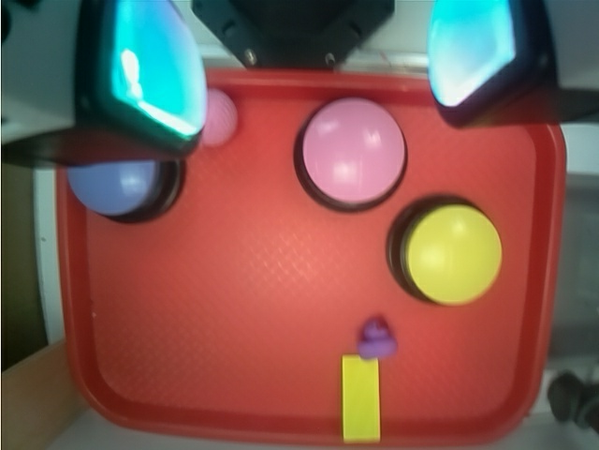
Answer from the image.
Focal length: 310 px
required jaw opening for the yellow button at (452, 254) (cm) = 6.8
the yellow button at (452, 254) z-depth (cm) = 20.9
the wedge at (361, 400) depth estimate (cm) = 23.9
